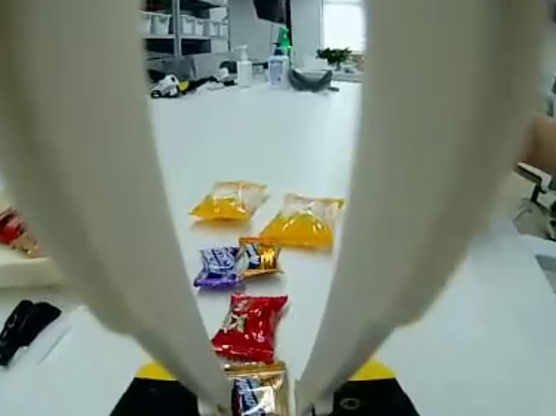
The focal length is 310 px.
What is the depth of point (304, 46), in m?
4.242
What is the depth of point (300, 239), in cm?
20.8
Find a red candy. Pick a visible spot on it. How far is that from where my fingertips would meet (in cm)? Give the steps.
Where the fingertips would meet: pixel (257, 333), depth ~ 12.4 cm
Red candy: pixel (245, 336), depth ~ 13.3 cm
Ahead = object depth - fingertip depth = 13.3 - 12.4 = 0.9 cm
Right of the fingertips ~ -0.6 cm
Down from the fingertips ~ 0.5 cm
Total distance = sqrt(ahead**2 + right**2 + down**2) = sqrt(0.9**2 + (-0.6)**2 + 0.5**2) = 1.2 cm
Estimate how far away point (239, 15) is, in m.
3.908
